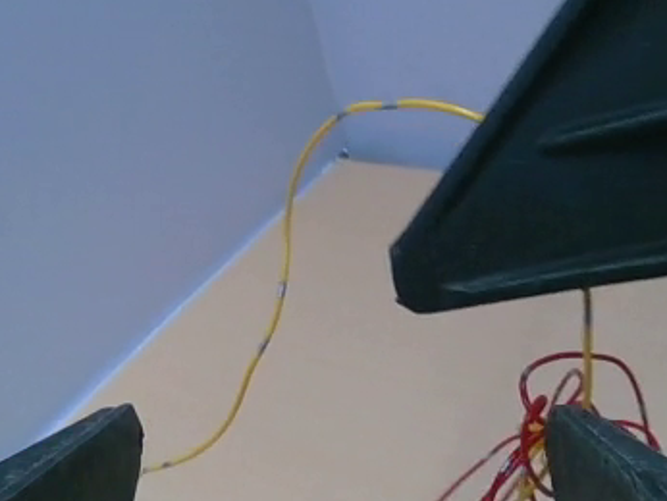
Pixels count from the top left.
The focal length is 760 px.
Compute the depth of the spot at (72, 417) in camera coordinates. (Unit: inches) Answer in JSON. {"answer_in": 26.6}
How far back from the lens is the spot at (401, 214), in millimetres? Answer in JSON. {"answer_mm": 817}
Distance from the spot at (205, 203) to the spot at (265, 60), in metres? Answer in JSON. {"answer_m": 0.168}
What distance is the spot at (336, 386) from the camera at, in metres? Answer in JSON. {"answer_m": 0.626}
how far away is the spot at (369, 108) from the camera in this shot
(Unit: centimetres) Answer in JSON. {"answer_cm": 90.1}
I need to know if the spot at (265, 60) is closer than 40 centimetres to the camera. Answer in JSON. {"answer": false}
